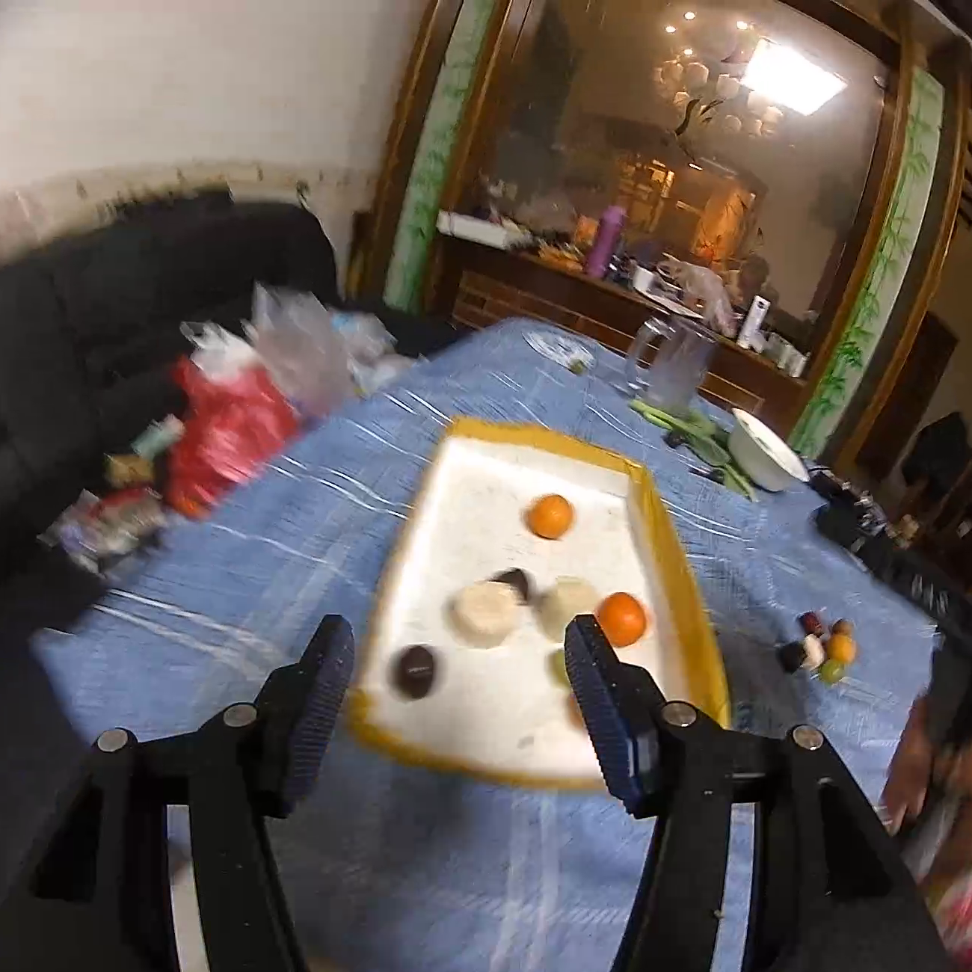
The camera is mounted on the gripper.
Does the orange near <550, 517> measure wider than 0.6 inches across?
Yep

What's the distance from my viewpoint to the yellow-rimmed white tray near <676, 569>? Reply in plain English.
From where the picture was taken, the yellow-rimmed white tray near <676, 569> is about 30.2 centimetres away.

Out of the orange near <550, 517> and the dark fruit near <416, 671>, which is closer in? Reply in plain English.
Between the orange near <550, 517> and the dark fruit near <416, 671>, the one more in the foreground is the dark fruit.

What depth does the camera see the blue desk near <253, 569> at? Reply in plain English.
The z-distance from the camera to the blue desk near <253, 569> is 23.7 centimetres.

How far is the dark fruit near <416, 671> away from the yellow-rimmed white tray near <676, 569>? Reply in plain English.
The yellow-rimmed white tray near <676, 569> lies at a distance from the dark fruit near <416, 671> of about 20.0 centimetres.

